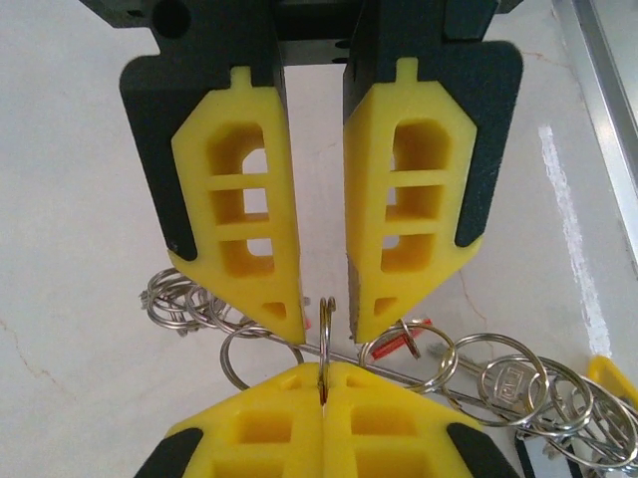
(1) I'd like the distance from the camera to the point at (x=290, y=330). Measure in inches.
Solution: 3.7 in
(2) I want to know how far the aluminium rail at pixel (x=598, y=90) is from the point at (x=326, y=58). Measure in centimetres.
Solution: 17.6 cm
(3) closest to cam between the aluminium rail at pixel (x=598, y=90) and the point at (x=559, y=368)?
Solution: the point at (x=559, y=368)
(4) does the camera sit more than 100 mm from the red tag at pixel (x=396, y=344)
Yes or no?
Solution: yes
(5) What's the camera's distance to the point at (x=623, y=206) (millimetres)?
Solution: 189 mm
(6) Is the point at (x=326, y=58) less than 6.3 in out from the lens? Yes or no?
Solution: yes
